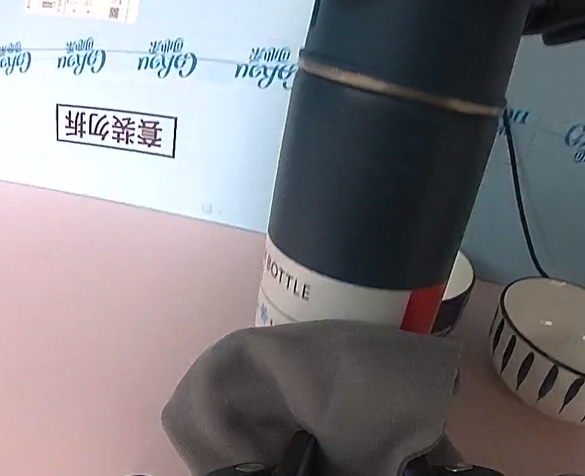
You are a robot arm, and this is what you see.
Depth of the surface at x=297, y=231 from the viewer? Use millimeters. 157 mm.
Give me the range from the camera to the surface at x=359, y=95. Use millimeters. 131 mm.
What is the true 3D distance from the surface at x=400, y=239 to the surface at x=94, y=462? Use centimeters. 17.6 cm.
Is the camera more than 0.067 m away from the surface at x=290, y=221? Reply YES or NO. YES.
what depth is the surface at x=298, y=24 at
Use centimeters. 36.1 cm.
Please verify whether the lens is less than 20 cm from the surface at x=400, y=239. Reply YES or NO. YES.
